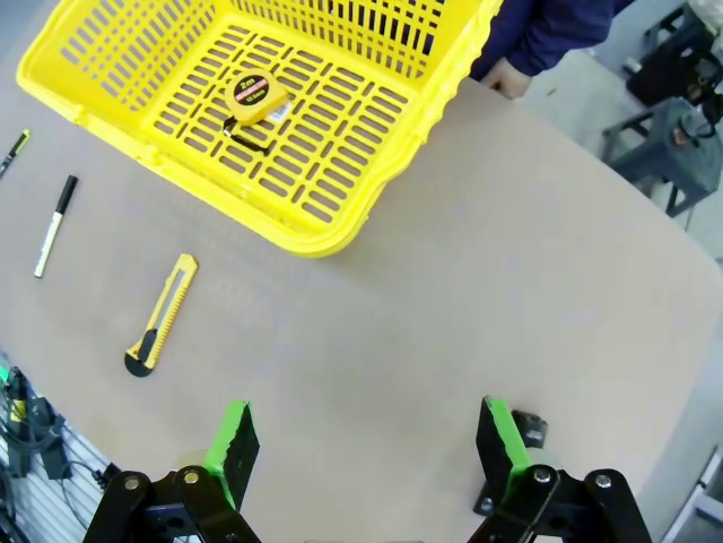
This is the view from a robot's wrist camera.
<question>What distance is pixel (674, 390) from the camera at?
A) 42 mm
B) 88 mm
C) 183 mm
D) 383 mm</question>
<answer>D)</answer>
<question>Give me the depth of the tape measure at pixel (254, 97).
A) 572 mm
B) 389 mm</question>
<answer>B)</answer>
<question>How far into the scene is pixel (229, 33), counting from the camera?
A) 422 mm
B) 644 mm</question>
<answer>A)</answer>
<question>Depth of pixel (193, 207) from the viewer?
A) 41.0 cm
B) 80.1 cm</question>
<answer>A)</answer>
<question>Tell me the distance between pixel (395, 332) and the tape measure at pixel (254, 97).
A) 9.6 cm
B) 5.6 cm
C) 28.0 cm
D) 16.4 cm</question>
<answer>C)</answer>
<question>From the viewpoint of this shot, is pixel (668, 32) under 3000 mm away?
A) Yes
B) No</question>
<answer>A)</answer>
